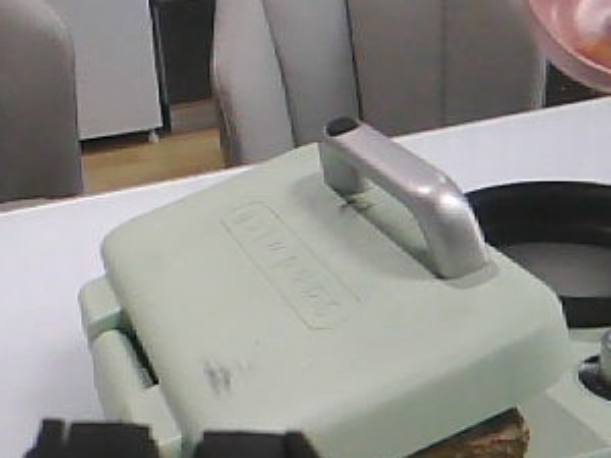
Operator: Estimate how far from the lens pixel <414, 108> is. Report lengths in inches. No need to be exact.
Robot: 59
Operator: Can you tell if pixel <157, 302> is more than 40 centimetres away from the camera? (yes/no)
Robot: Yes
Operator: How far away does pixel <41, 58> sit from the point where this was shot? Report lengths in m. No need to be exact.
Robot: 1.66
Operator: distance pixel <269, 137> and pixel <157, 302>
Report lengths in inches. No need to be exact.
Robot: 36
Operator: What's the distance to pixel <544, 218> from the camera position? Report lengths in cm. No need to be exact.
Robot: 67
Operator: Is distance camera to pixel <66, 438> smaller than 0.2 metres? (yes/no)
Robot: Yes
